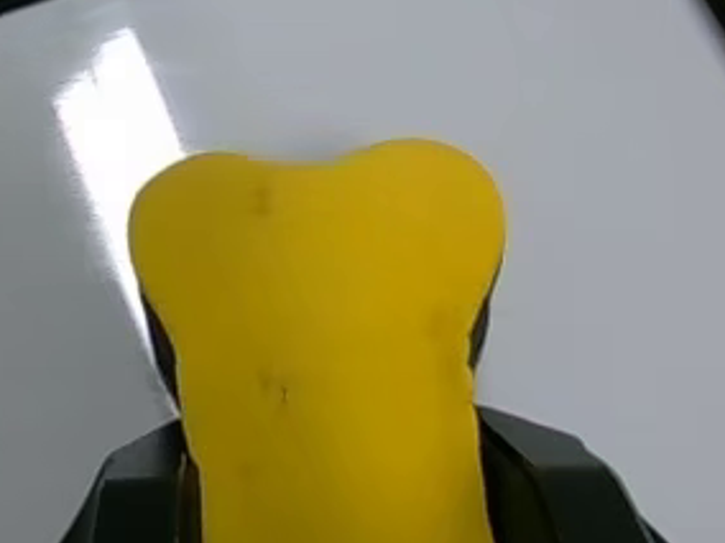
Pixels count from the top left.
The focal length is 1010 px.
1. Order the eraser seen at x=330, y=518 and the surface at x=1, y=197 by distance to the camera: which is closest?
The eraser seen at x=330, y=518 is nearer.
